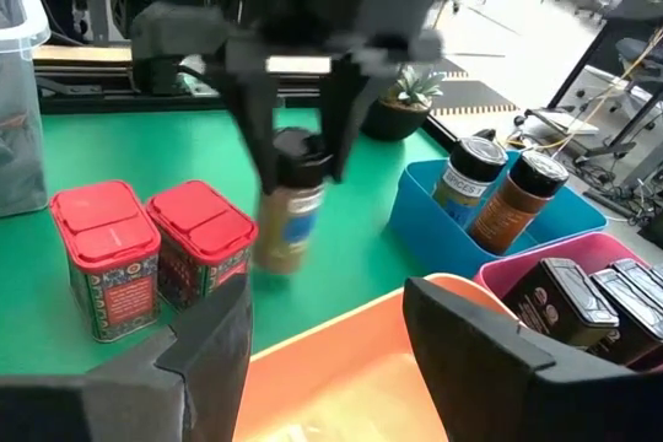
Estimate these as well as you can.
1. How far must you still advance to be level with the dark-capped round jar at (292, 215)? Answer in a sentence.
Projected onto the approach axis, the distance from the fingertips to the dark-capped round jar at (292, 215) comes to 6.3 in.
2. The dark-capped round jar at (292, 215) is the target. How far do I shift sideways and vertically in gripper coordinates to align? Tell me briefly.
Go 0.4 in to the left and 1.3 in down.
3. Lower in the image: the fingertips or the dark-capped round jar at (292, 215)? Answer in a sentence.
In the image, the fingertips appear lower than the dark-capped round jar at (292, 215).
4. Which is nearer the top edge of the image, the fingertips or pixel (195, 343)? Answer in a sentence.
The fingertips are closer to the top edge than pixel (195, 343).
